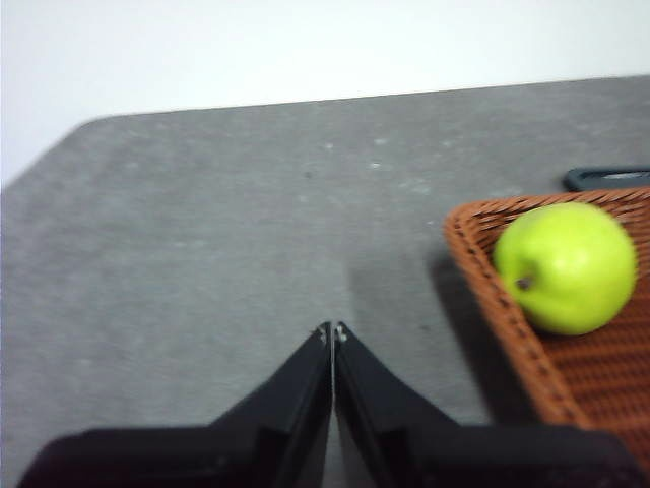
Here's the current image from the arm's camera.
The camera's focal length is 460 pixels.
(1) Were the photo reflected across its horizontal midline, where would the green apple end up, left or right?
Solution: right
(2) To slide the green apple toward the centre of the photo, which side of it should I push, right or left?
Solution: right
